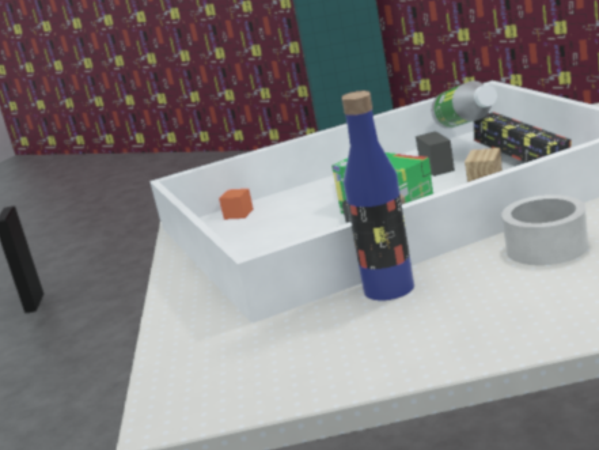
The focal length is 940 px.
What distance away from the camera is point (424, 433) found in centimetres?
200.0

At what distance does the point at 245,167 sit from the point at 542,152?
445mm

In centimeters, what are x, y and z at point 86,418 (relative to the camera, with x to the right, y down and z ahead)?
(-52.4, 47.5, 235.0)

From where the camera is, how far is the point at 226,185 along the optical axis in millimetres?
1433

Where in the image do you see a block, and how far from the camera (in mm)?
(436,152), 1390 mm

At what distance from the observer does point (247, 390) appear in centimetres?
93.2

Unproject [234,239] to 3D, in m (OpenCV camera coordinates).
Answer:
(-0.090, 0.021, 1.315)

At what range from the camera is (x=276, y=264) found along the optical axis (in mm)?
1060

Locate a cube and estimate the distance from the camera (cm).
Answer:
(235, 204), 138.1 cm

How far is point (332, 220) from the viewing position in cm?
131.2

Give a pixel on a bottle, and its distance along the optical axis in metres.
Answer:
[462,105], 1.364 metres

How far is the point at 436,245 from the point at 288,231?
24.8 centimetres

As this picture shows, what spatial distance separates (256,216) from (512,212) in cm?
42.3

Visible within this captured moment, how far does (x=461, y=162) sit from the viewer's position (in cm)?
143.8

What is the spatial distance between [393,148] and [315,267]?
495 millimetres

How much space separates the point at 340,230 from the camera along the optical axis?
3.542 ft

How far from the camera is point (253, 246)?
1.278m
